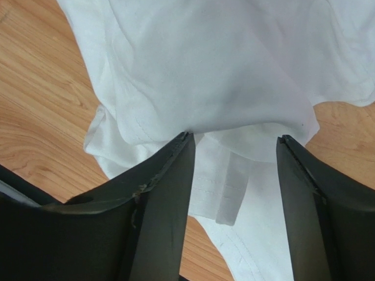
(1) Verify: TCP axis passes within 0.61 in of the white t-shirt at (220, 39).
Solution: no
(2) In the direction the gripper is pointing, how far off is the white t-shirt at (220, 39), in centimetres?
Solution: I'd say 2.8 cm.
